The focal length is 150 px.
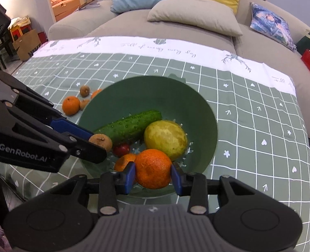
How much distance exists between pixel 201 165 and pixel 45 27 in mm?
2600

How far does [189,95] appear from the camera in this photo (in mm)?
249

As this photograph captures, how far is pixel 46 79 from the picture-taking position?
0.40 metres

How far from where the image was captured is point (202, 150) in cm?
21.6

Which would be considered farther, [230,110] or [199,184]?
[230,110]

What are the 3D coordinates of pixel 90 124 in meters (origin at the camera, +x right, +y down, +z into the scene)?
(-0.100, -0.003, 0.226)

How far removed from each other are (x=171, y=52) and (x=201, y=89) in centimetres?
19.0

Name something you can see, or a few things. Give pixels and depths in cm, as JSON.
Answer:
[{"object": "cucumber", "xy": [129, 126], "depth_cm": 23.5}, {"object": "small red fruit", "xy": [121, 149], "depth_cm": 23.9}]

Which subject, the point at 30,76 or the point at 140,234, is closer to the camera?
the point at 140,234

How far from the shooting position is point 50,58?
0.51 metres

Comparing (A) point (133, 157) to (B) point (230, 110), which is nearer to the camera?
(A) point (133, 157)

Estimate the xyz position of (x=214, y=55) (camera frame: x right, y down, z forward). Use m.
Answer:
(0.205, -0.242, 0.461)

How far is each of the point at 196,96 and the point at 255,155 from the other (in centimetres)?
17.1

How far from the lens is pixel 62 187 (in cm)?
6.9

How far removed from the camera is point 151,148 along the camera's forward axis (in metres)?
0.22

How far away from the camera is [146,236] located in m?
0.04

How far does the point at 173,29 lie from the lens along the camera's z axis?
22.72 inches

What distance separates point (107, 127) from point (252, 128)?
29.3cm
